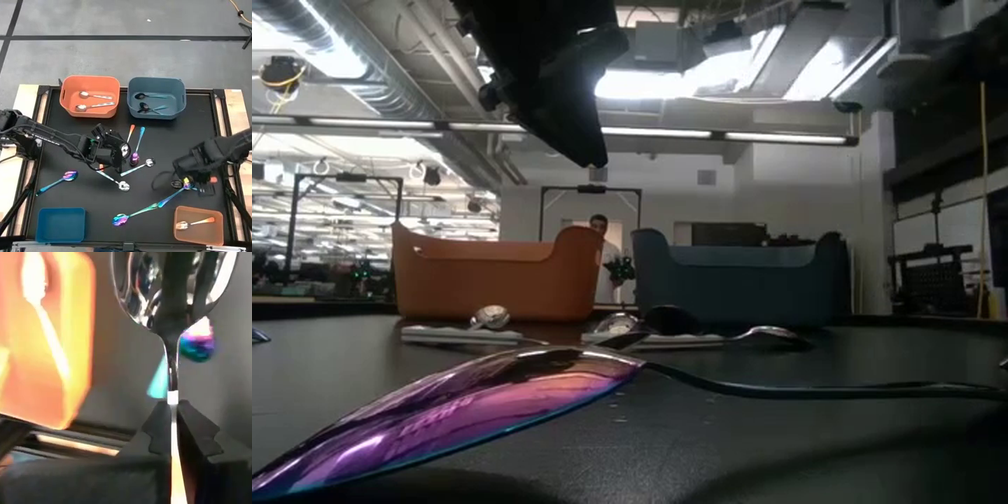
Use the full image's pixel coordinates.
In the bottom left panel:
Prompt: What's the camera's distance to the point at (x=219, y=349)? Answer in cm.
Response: 22.6 cm.

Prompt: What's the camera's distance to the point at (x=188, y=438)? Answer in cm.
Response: 7.8 cm.

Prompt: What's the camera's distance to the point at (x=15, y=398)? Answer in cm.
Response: 29.5 cm.

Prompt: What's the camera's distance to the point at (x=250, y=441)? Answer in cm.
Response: 26.3 cm.

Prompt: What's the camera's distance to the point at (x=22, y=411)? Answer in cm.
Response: 27.6 cm.

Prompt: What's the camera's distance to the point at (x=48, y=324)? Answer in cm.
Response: 27.7 cm.

